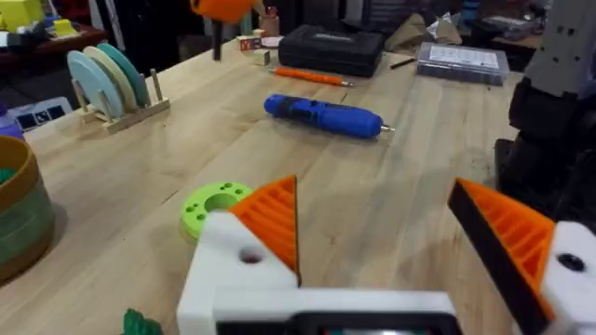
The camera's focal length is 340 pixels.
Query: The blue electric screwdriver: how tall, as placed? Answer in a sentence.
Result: The blue electric screwdriver rises 4.3 cm from the tabletop.
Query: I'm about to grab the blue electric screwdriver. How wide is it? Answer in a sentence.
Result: From the image, the width of the blue electric screwdriver is estimated at 4.2 cm.
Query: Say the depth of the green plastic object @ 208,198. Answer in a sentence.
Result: In camera coordinates, the green plastic object @ 208,198 has a depth of 40.2 cm.
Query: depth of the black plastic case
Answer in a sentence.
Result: Along the camera's viewing axis, the black plastic case is 74.7 cm out.
